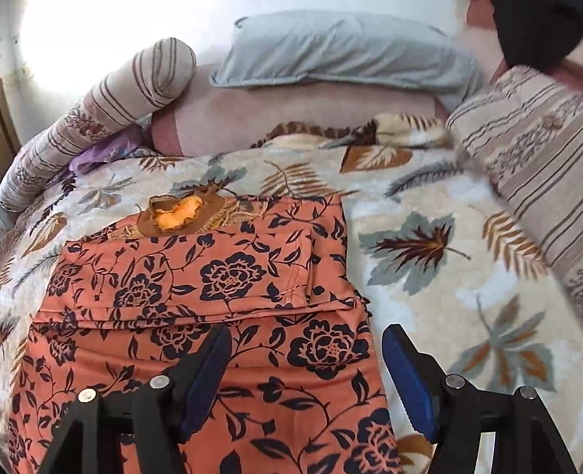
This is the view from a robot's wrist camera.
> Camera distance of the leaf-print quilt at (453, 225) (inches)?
13.8
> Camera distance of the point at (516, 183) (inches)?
13.5
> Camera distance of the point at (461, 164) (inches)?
18.9
